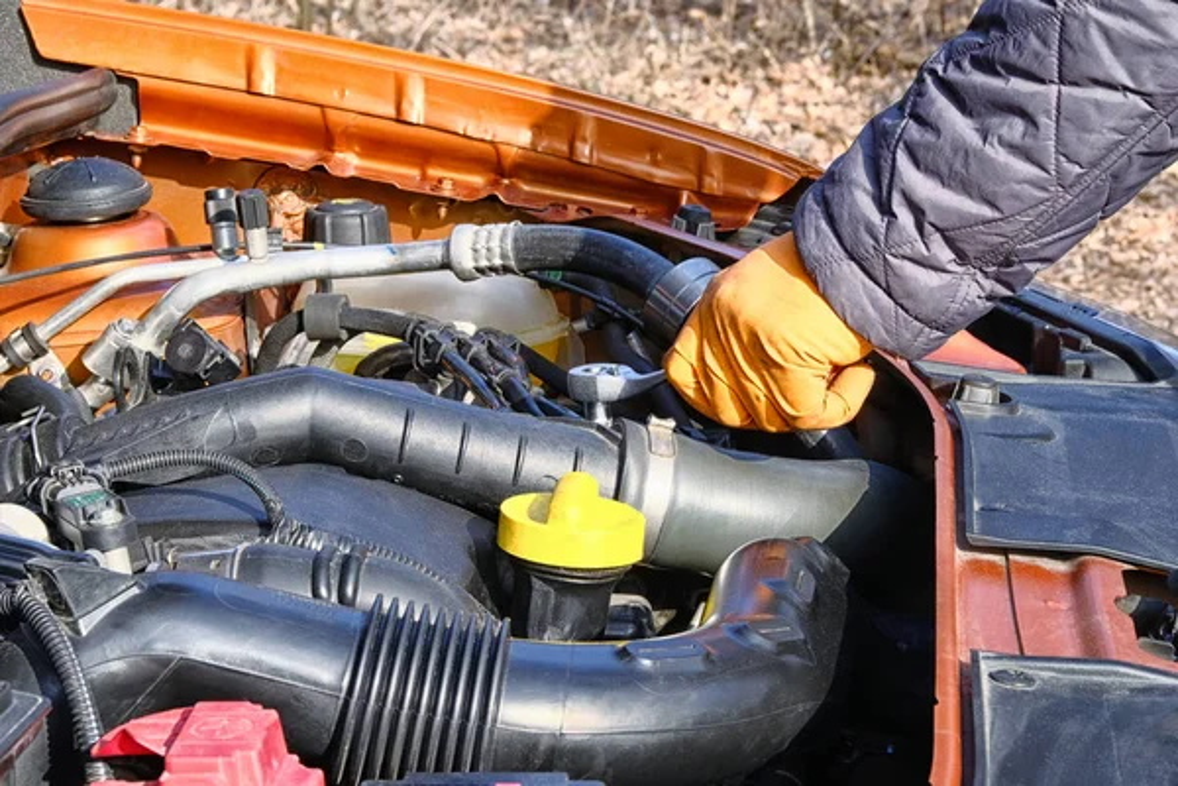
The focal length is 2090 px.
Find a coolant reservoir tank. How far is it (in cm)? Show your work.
Location: (436, 289)
Edge pixels: (303, 238), (582, 350)
Span in pixels = sqrt((582 - 303)**2 + (350 - 238)**2) = 301 px
Physical span ~ 21.0 cm
Distance = focal length * physical span / span in pixels = 2090 * 21.0 / 301 = 145.8 cm
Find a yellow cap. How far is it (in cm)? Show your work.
Location: (572, 527)
Edge pixels: (499, 519), (642, 533)
Span in pixels = sqrt((642 - 499)**2 + (533 - 519)**2) = 144 px
Physical span ~ 6.7 cm
Distance = focal length * physical span / span in pixels = 2090 * 6.7 / 144 = 97.2 cm
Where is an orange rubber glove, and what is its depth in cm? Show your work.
Location: (770, 348)
Edge pixels: (696, 309), (862, 399)
Span in pixels = sqrt((862 - 696)**2 + (399 - 309)**2) = 189 px
Physical span ~ 10.1 cm
Distance = focal length * physical span / span in pixels = 2090 * 10.1 / 189 = 111.7 cm
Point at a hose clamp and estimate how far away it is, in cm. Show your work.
Location: (648, 474)
Edge pixels: (648, 421), (648, 555)
Span in pixels = 555 - 421 = 134 px
Physical span ~ 6.8 cm
Distance = focal length * physical span / span in pixels = 2090 * 6.8 / 134 = 106.1 cm
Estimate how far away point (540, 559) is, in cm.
96.9
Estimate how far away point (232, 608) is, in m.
0.87
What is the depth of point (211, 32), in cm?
149.2
